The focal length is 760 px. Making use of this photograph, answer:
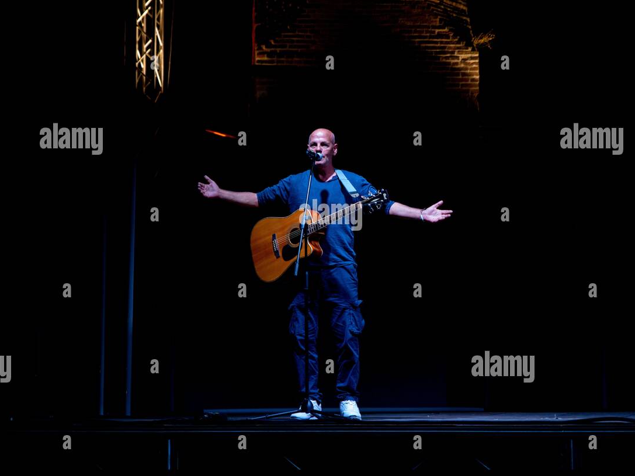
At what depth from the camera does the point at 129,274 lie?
542 cm

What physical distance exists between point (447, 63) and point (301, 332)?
2.87 meters

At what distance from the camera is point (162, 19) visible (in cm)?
573

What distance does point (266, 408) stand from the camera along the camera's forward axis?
233 inches

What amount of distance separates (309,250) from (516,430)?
156 centimetres

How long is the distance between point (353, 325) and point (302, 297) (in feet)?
1.16

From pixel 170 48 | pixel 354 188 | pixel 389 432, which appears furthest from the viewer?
pixel 170 48

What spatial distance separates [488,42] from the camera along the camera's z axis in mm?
6087

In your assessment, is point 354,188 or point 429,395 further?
point 429,395

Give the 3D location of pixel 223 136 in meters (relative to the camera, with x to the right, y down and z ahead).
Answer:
(-0.72, -0.78, 5.88)

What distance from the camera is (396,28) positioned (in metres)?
6.44

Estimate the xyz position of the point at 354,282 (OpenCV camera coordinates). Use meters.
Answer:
(0.23, 0.28, 4.76)

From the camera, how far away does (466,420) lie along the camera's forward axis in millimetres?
4347

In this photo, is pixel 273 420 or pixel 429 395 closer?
pixel 273 420

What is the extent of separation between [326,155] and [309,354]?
1.24 m

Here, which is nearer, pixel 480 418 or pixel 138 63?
pixel 480 418

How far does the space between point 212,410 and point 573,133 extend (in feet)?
11.2

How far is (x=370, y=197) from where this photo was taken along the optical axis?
456 centimetres

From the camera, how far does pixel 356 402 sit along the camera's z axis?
4.69 m

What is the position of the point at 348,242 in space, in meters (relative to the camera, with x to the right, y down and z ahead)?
(0.19, 0.03, 4.79)

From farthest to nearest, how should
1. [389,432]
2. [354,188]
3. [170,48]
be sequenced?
[170,48]
[354,188]
[389,432]

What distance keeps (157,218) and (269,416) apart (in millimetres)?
1816

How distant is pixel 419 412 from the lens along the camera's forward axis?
5512 mm
